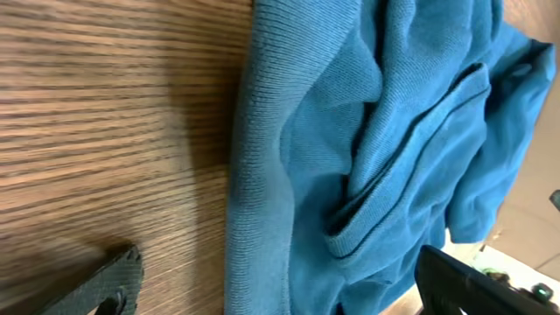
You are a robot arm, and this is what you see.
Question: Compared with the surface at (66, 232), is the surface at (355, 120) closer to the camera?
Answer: no

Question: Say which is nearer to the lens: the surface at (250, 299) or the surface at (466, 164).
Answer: The surface at (250, 299) is closest.

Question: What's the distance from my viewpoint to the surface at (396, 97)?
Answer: Maybe 12.4cm.

